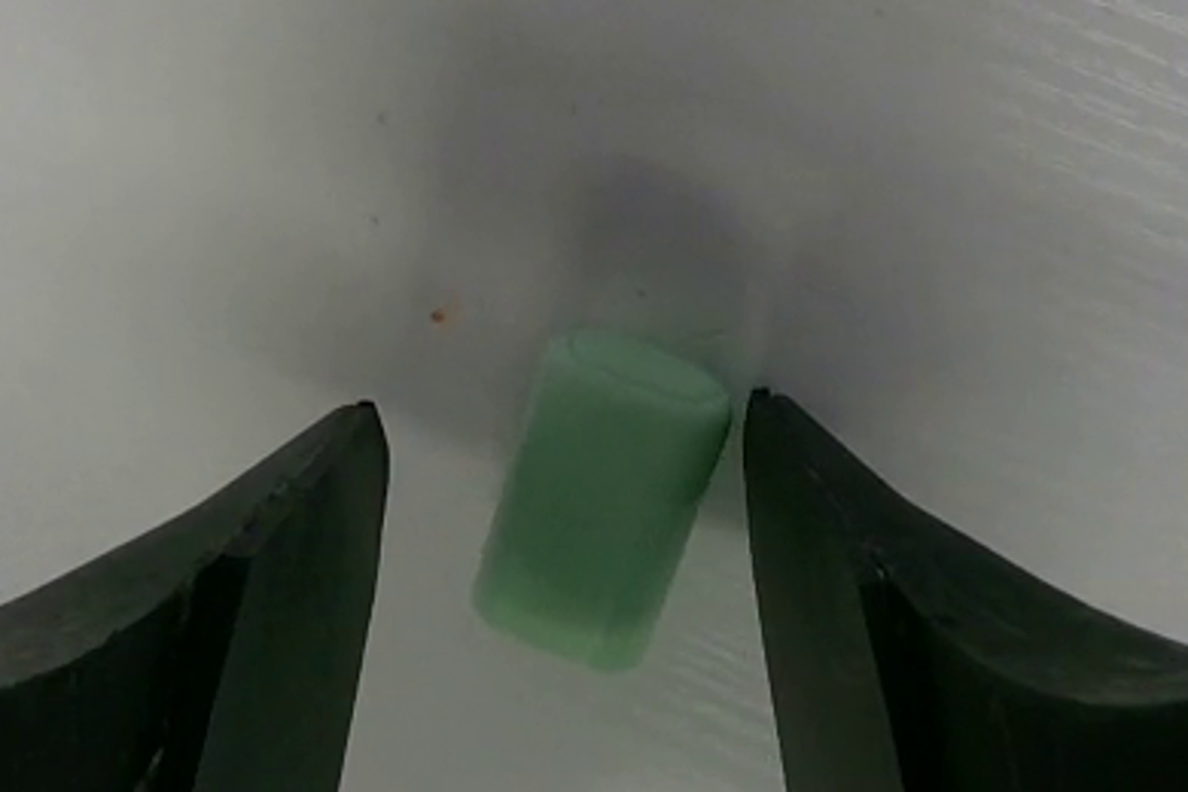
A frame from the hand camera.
Width-wise, the green cap comes in at 2.3 centimeters.
At full length, the green cap measures close to 4.1 centimeters.
